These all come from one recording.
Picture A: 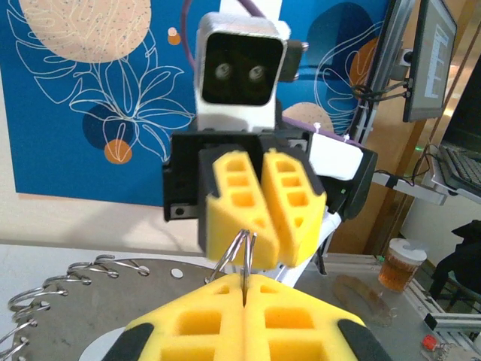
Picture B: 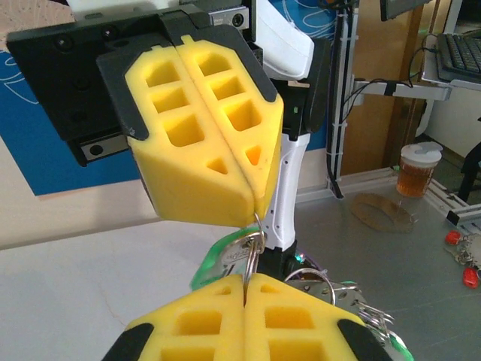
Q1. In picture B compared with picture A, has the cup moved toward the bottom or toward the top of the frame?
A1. Toward the top

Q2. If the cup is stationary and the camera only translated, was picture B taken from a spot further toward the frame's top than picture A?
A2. No

